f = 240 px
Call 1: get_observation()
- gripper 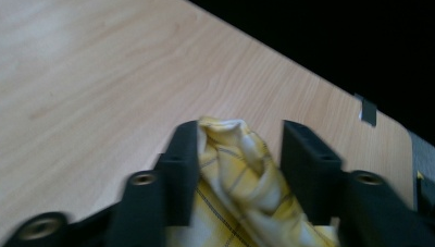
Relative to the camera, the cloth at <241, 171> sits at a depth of 11.8 centimeters.
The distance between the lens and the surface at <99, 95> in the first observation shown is 23.1 centimeters.
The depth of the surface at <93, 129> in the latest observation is 20.9 centimeters.
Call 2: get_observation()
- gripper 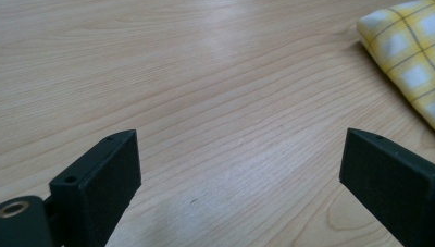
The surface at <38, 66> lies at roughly 18.2 centimeters from the camera.
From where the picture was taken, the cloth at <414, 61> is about 18.2 centimeters away.
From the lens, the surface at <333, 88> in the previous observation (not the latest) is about 34.2 centimeters away.
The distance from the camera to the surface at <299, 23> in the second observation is 24.1 centimeters.
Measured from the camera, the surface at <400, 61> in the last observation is 18.5 centimeters away.
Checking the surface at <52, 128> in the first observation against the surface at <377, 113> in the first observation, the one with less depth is the surface at <52, 128> in the first observation.
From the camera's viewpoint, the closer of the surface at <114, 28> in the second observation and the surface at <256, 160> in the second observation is the surface at <256, 160> in the second observation.
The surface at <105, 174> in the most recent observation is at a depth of 6.7 centimeters.
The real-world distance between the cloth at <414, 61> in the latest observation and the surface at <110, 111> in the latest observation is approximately 23.0 centimeters.
